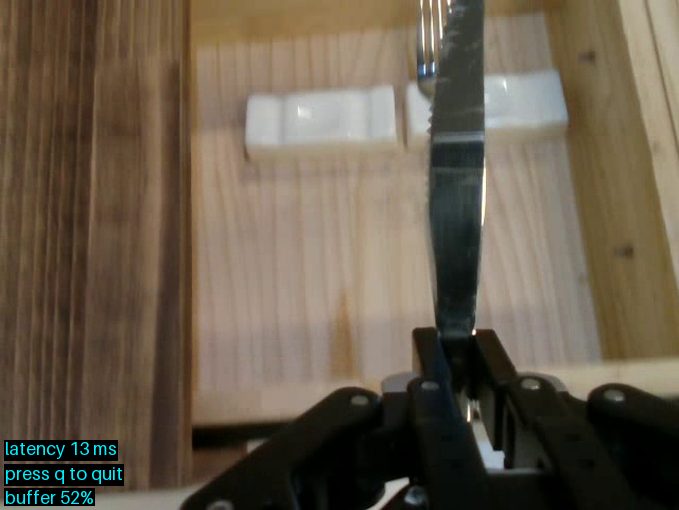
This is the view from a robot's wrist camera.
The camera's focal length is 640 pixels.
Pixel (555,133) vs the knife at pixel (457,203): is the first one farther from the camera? yep
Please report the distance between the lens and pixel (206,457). 343 mm
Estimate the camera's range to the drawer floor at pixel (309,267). 431 mm
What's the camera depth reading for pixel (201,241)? 443 mm
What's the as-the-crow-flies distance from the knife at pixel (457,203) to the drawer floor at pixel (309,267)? 282 mm
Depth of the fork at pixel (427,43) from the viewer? 447 mm
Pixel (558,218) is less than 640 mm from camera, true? yep
